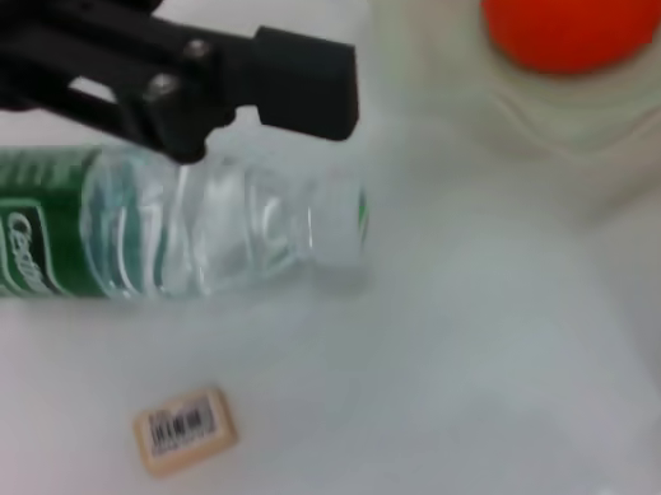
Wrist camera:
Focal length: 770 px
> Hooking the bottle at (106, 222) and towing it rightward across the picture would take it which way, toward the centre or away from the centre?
Toward the centre.
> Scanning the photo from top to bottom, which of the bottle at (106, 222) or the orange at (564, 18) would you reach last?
The bottle.
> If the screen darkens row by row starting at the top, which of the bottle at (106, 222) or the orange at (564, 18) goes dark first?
The orange.
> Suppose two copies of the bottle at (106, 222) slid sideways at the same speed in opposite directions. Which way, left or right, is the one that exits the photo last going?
Right.
